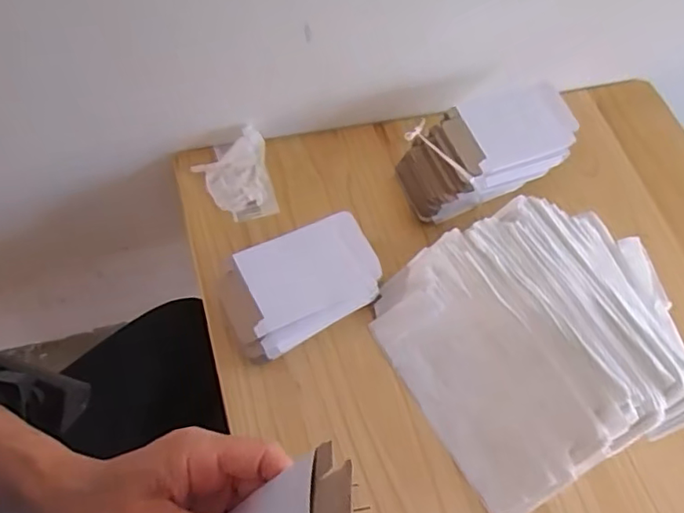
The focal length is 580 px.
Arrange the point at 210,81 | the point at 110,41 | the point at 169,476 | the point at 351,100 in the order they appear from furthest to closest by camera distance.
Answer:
the point at 351,100 > the point at 210,81 > the point at 110,41 > the point at 169,476

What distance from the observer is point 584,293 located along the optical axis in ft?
2.115

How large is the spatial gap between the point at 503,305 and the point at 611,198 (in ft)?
0.954

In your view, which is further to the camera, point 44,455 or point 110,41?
point 110,41

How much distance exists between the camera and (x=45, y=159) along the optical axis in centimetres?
75.8

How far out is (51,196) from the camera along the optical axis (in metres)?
0.806

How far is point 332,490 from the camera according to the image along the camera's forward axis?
246 mm

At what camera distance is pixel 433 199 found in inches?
28.47

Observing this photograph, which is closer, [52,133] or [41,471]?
[41,471]

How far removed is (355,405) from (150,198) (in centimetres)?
43.4

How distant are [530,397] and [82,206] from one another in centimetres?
65.5

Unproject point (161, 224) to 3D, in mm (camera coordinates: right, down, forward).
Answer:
(-280, -49, 890)

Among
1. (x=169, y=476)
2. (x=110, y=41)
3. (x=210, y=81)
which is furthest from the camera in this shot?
(x=210, y=81)

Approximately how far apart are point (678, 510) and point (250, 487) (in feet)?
1.700

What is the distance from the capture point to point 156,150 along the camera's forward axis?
76.6 cm

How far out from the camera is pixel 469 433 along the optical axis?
62.3 cm

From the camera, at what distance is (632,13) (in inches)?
34.61

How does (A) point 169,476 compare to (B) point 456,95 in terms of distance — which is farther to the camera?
(B) point 456,95

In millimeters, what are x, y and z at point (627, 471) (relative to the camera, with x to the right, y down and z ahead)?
(298, 224, 614)

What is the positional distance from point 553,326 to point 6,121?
679mm

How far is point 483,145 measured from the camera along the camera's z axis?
0.728 metres

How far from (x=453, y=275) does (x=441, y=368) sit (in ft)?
0.343

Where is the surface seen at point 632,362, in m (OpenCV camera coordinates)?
(0.300, 0.109, 0.607)
